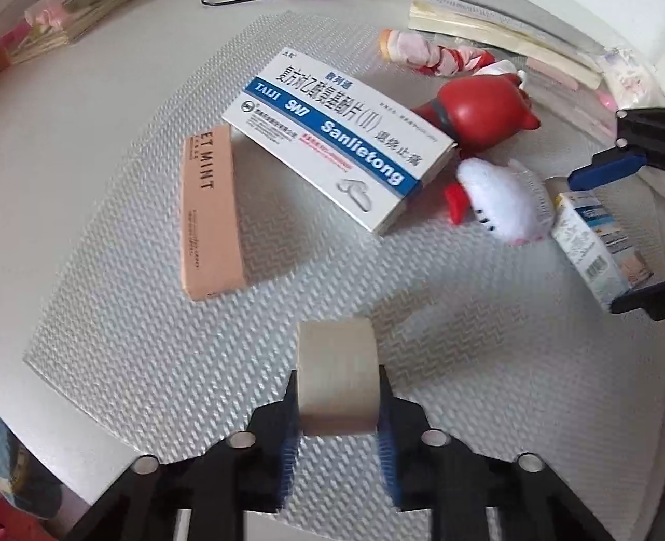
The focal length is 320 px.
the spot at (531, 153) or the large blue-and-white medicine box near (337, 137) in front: the large blue-and-white medicine box near (337, 137)
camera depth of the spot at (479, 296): 14.1 centimetres
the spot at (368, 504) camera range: 10.6 centimetres
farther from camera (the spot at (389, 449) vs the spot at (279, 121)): the spot at (279, 121)
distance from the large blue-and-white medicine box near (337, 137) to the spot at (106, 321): 14.1 centimetres
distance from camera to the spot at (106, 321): 12.7 centimetres
